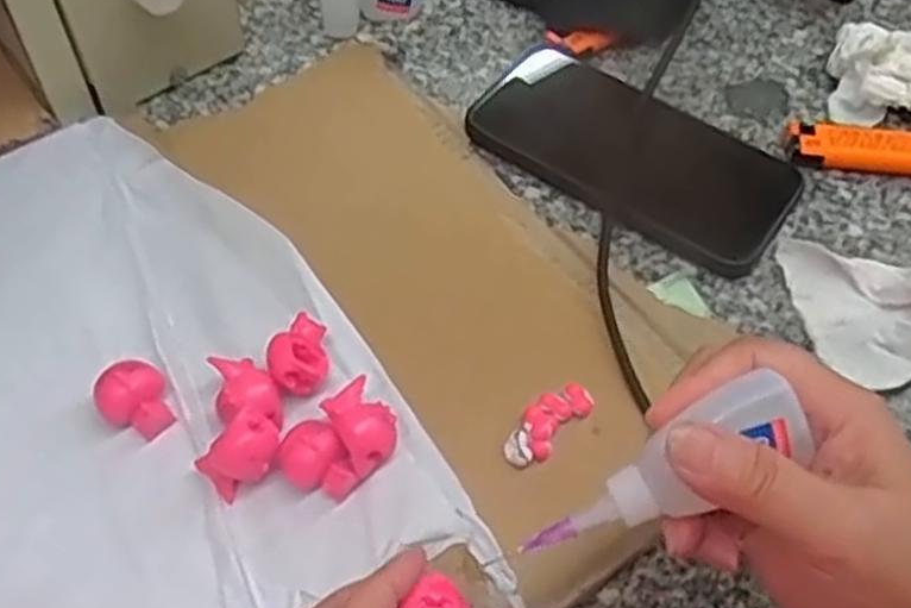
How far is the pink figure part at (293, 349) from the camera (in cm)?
38.2
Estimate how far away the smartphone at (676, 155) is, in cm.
48.6
